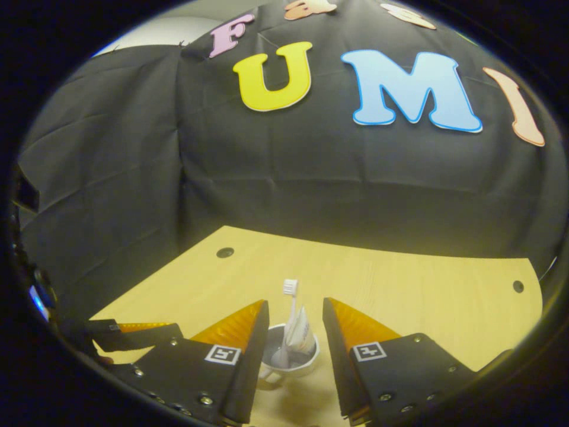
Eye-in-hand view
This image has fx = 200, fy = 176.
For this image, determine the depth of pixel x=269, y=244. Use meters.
0.503 metres
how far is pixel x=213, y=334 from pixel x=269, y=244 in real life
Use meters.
0.420 metres
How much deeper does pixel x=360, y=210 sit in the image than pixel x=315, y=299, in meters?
0.173 metres
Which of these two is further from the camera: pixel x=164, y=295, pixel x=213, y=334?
pixel x=164, y=295
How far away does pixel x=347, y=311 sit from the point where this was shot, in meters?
0.111 metres
